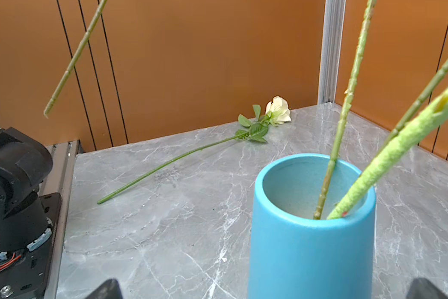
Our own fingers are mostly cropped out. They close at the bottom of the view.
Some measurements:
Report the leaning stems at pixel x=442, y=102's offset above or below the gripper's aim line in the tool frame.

Up 5.4 centimeters.

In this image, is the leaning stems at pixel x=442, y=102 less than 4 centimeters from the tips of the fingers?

No.

